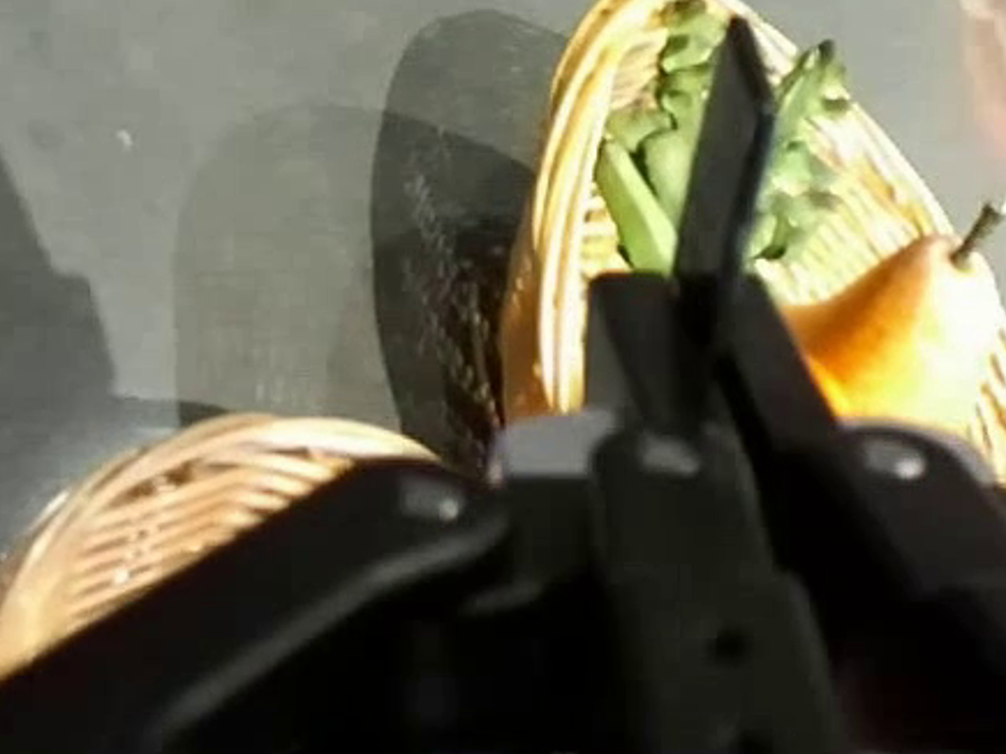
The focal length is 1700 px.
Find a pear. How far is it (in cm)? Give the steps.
Position in the image: (903, 331)
Opposite edges: (895, 254), (975, 405)
Apparent size = sqrt((975 - 895)^2 + (405 - 254)^2) = 171 px
Actual size: about 3.5 cm
Distance = focal length * actual size / apparent size = 1700 * 3.5 / 171 = 34.8 cm
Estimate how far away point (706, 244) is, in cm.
16.4
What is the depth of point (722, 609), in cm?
10.1
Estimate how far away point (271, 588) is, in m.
0.109
